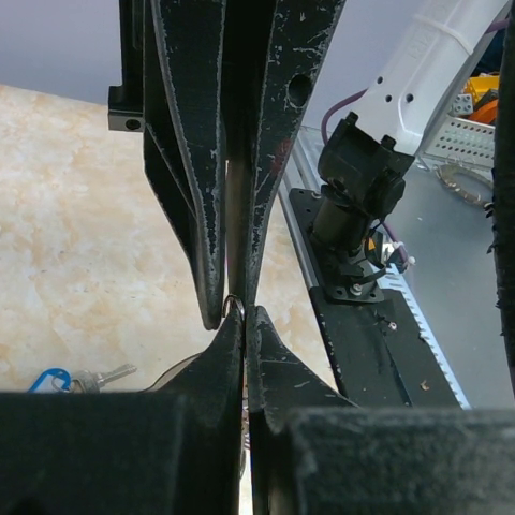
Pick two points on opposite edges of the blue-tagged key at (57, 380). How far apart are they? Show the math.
True span ≈ 2.4 cm
Opposite edges: (37, 380), (71, 380)
Apparent span = 71 − 37 = 34 px
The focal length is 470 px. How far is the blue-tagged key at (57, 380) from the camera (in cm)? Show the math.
Depth = focal length × true span / apparent span = 470 × 2.4 / 34 = 33.2 cm
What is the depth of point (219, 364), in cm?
9.7
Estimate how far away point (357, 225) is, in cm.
51.6
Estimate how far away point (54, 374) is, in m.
0.338
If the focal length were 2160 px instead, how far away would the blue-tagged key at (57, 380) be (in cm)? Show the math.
Depth = focal length × true span / apparent span = 2160 × 2.4 / 34 = 152.5 cm
